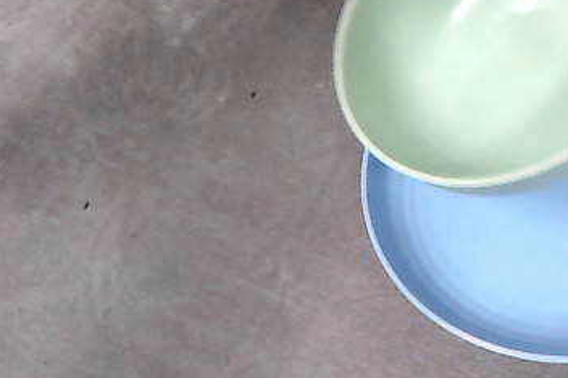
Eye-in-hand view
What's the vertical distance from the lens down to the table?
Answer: 33.6cm
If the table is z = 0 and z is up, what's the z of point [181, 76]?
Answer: 0.0cm
